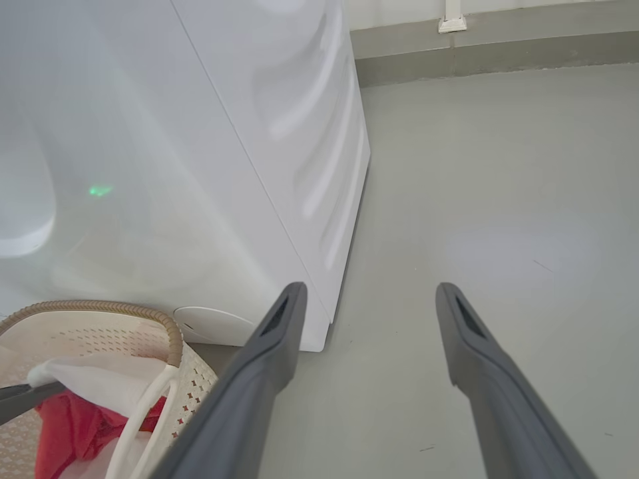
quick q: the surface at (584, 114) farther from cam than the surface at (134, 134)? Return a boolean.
True
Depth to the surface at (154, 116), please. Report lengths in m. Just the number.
0.189
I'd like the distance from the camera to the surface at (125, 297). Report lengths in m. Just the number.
0.389
